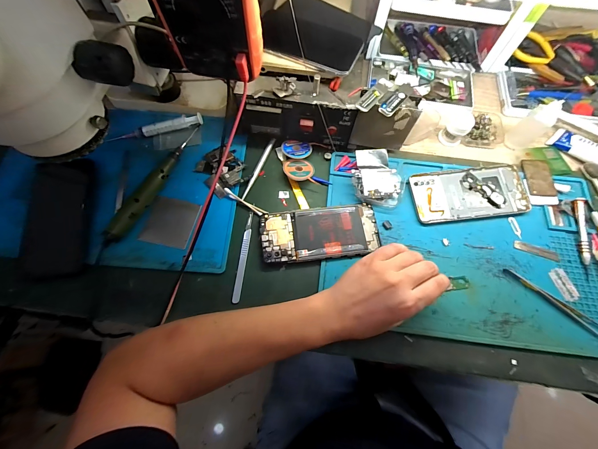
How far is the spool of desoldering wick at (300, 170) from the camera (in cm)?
40.7
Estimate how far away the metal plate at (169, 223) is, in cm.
37.8
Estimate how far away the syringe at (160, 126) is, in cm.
41.9
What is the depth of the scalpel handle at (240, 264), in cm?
36.6
